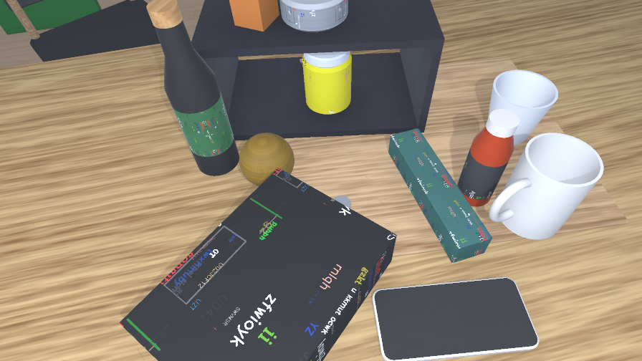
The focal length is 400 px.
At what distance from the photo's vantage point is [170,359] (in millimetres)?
349

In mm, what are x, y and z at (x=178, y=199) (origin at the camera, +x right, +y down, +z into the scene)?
(-189, 25, 535)

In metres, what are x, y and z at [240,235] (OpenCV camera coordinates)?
(-0.085, 0.058, 0.424)

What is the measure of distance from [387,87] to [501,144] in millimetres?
257

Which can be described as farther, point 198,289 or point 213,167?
point 213,167

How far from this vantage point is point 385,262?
0.44 metres

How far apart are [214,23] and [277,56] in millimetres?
222

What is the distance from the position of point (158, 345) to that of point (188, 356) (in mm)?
30

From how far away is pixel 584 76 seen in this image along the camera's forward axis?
25.83 inches

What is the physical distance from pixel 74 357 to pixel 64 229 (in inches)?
6.76

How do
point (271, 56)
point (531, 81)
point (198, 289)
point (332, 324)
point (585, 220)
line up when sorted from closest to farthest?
point (332, 324) < point (198, 289) < point (585, 220) < point (531, 81) < point (271, 56)

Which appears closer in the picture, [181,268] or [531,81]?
[181,268]

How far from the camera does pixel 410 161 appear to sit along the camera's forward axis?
50.9 centimetres

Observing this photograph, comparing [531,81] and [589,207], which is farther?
[531,81]

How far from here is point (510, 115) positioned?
42.0 centimetres

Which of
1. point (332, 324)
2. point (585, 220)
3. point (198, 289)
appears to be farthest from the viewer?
point (585, 220)

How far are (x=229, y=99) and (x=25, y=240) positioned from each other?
0.33 meters

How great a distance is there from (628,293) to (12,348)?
2.151 feet

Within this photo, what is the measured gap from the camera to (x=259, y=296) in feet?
1.25

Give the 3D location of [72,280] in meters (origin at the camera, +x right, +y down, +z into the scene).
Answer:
(-0.290, 0.116, 0.468)

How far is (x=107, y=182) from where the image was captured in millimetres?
559

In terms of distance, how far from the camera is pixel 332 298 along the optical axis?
0.38 m

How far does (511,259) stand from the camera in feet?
1.51
